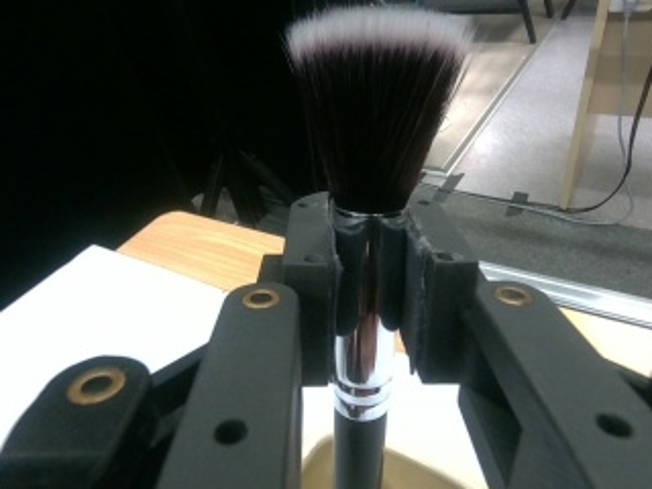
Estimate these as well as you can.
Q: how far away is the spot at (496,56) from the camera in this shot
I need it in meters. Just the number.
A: 2.616
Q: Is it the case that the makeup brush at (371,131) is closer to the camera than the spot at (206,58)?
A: yes
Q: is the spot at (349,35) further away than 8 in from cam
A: no
